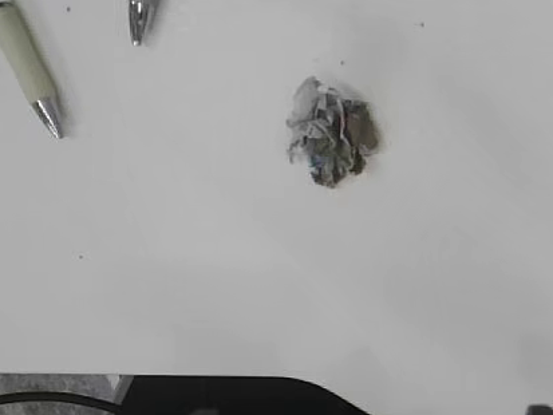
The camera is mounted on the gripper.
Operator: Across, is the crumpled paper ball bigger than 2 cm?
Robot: yes
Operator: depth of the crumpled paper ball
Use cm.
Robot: Somewhere near 24.6 cm.
